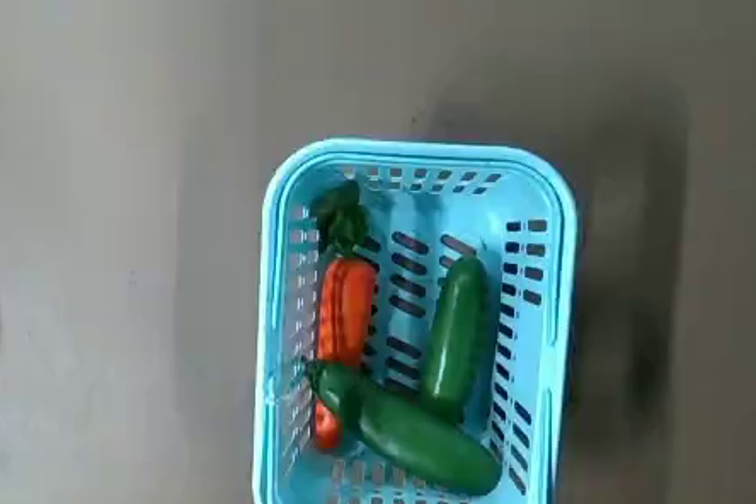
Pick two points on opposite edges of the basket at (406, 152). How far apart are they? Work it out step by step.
True size ≈ 20.0 cm
Opposite edges: (258, 346), (568, 361)
Size in the image = √((568 − 258)² + (361 − 346)²) = 310 px
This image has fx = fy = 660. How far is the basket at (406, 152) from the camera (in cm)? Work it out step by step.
Distance from the camera = focal length × true size ÷ size in the image = 660 × 20.0 ÷ 310 = 42.6 cm
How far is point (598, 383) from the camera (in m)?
0.580
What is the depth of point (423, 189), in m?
0.541
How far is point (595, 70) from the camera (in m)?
0.551
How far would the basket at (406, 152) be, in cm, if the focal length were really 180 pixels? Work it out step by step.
Distance from the camera = focal length × true size ÷ size in the image = 180 × 20.0 ÷ 310 = 11.6 cm
